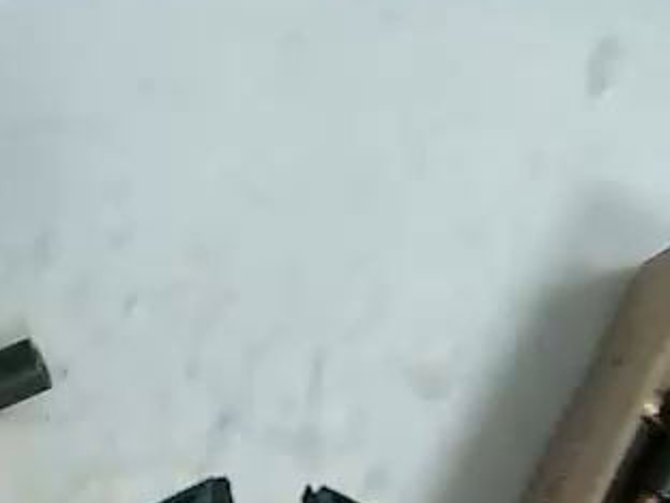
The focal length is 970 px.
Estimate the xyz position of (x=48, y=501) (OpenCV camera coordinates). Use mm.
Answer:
(-89, 78, 293)

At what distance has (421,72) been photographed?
1.118 feet

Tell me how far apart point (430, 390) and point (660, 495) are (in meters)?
0.076

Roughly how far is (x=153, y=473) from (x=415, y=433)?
3.33 inches

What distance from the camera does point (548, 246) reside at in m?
0.328

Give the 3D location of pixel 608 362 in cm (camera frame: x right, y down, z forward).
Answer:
(8.3, 3.4, 29.7)

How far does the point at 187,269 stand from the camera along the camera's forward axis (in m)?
0.316

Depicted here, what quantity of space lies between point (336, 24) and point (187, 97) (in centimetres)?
5.7

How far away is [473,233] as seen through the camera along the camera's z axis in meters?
0.327

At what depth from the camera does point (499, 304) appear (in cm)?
32.1

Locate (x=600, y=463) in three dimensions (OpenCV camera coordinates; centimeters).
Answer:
(7.2, 5.7, 26.1)

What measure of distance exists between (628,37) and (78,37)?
18.9 cm

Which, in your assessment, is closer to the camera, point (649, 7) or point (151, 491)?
point (151, 491)

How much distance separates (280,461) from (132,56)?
0.145 m

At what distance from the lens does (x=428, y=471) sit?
0.305 meters

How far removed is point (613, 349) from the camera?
11.84 inches

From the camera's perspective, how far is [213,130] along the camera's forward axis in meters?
0.329

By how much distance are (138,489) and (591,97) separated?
0.659ft

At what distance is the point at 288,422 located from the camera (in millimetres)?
305

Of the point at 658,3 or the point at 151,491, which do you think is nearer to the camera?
the point at 151,491
